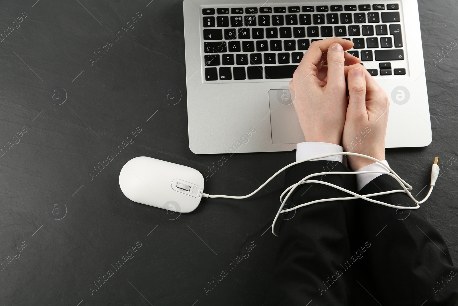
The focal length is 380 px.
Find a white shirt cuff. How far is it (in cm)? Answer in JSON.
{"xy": [318, 151], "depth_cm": 49.2}
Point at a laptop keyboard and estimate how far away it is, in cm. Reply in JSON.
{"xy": [294, 35], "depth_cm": 53.1}
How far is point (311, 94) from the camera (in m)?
0.499
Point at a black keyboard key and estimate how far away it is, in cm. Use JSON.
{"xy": [280, 71], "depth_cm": 52.5}
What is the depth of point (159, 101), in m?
0.545
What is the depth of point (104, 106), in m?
0.542
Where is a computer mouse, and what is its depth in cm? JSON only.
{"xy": [162, 184], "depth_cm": 49.5}
